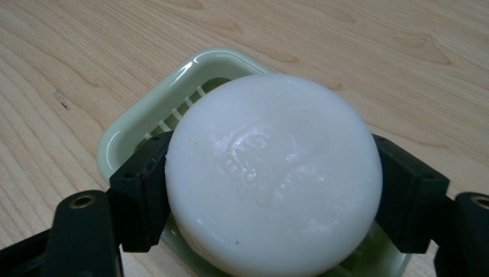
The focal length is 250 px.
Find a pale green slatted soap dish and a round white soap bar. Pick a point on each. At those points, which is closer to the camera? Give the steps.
Pale green slatted soap dish: pixel (216, 66), depth ≈ 12.5 cm
Round white soap bar: pixel (273, 170), depth ≈ 7.0 cm
Compare the depths: 7.0 < 12.5
Closer to the camera: round white soap bar
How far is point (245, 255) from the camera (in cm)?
6.3
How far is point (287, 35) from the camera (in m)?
0.174
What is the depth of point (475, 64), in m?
0.162
